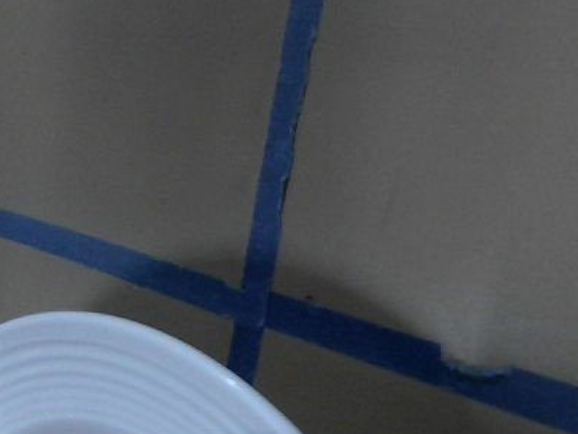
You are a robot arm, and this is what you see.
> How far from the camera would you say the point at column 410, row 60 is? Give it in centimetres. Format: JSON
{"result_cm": 15.7}
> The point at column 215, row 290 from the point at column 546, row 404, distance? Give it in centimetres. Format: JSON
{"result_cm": 9.3}
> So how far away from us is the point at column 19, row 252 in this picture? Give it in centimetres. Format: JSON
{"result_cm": 24.1}
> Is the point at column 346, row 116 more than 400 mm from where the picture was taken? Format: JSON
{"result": false}
